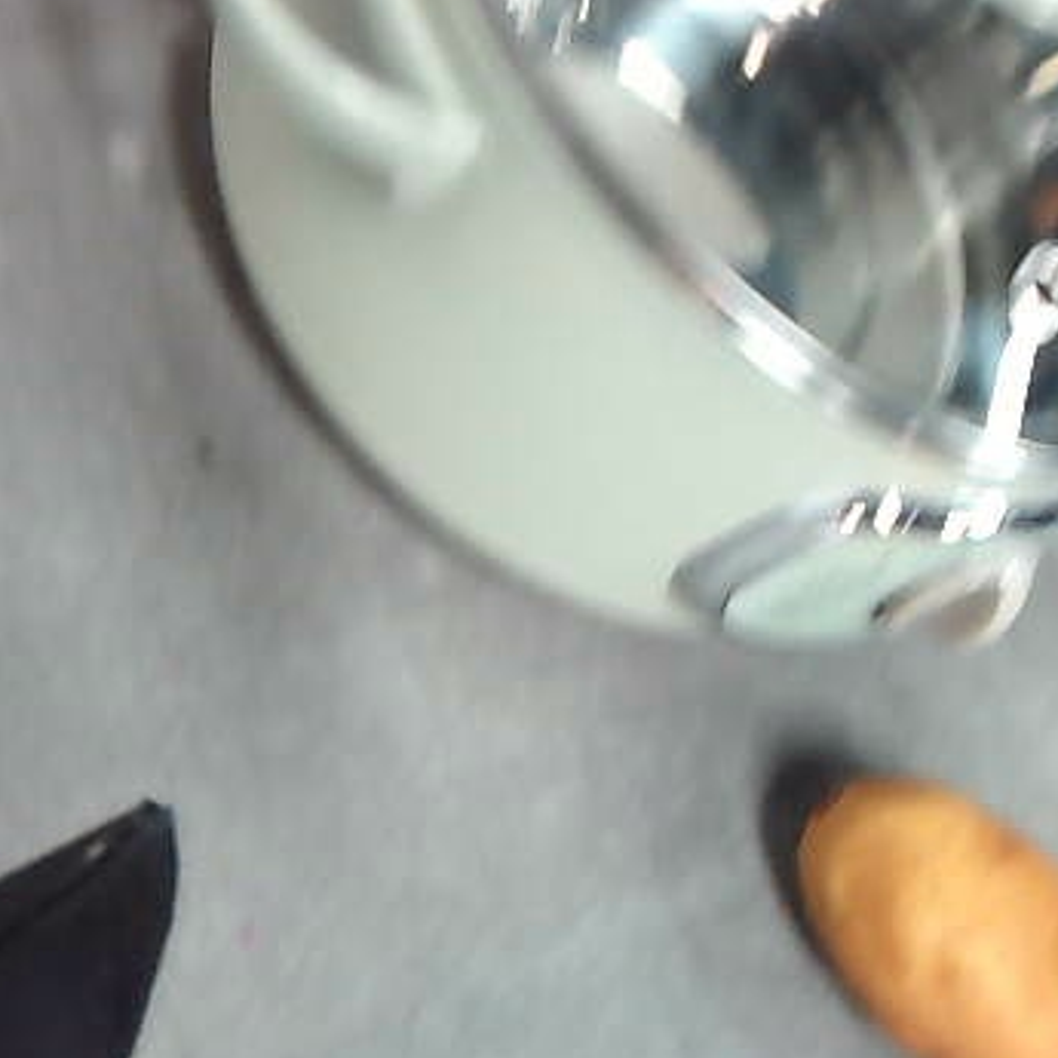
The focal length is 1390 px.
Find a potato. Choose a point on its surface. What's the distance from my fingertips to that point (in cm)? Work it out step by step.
Where the fingertips would meet: pixel (644, 841), depth ~ 13.3 cm
Potato: pixel (958, 936), depth ~ 36.0 cm
Forward = object depth - fingertip depth = 36.0 - 13.3 = 22.7 cm
Right of the fingertips ~ 8.1 cm
Down from the fingertips ~ 7.0 cm
Straight-line distance = sqrt(forward**2 + right**2 + down**2) = sqrt(22.7**2 + 8.1**2 + 7.0**2) = 25.1 cm
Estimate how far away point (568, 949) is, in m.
0.345
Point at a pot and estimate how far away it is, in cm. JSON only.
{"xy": [535, 409], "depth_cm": 27.9}
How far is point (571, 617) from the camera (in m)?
0.375
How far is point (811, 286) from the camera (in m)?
0.436
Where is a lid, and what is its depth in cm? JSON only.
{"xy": [869, 99], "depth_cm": 43.2}
